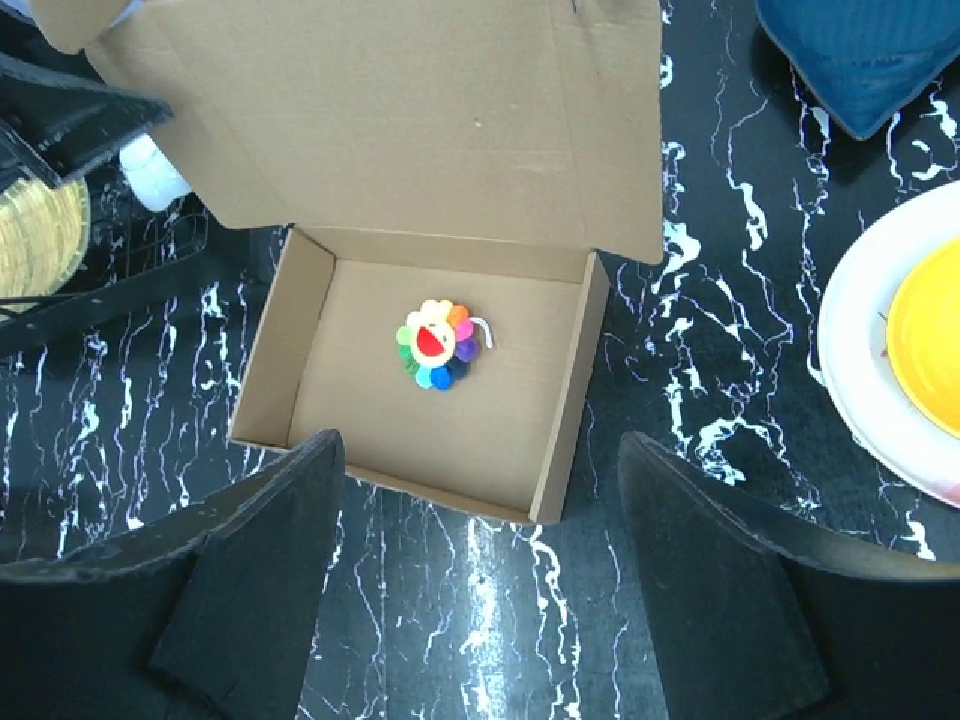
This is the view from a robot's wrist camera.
Someone wants to drag the dark blue dish at x=867, y=56 to the box at x=452, y=149. Do they drag it right or left in the picture?
left

In the picture, would the dark blue dish at x=867, y=56 be moved right or left to get to the flower toy?
left

In image coordinates, must the flower toy move up or down to reach the dark blue dish at x=867, y=56?
up

Would a 62 cm advance along the gripper axis move the fingertips beyond the level of the box at x=452, y=149? True or false?
True.

With the box at x=452, y=149 as the reference, is the flower toy down or up on screen?
down

